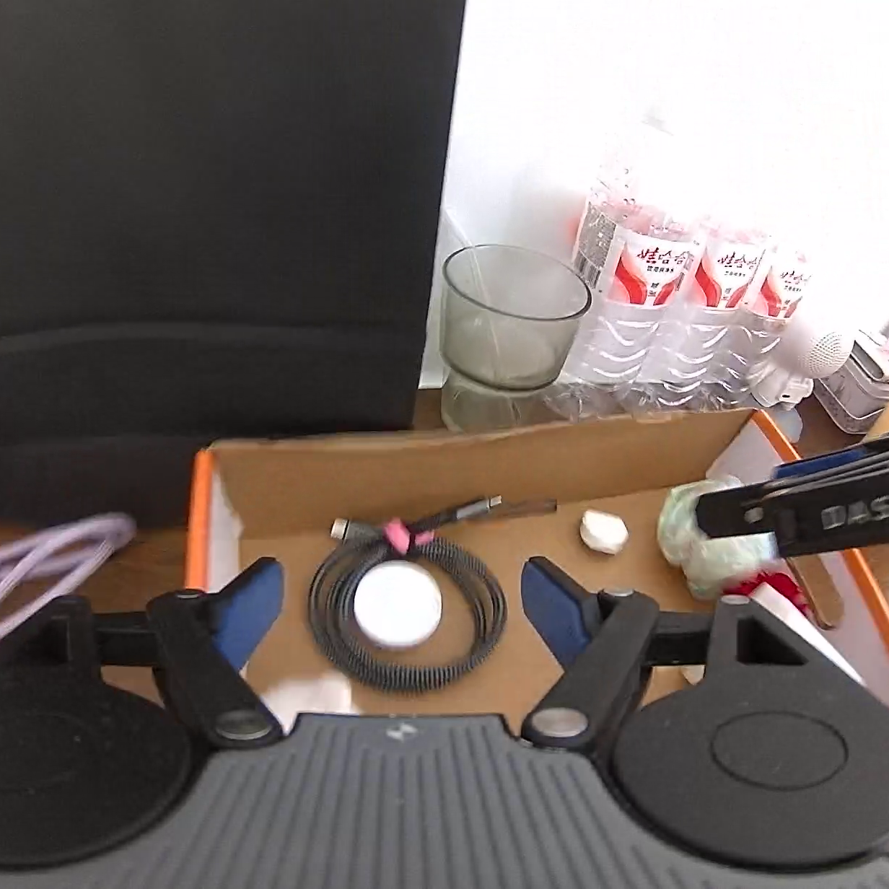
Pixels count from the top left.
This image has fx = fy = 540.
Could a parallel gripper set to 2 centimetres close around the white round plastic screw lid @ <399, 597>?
No.
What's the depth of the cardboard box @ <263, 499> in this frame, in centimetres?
25.9 centimetres.
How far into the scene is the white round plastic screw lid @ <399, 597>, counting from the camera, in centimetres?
24.8 centimetres.
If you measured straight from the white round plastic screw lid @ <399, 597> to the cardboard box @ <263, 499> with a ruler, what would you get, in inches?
3.2 inches.
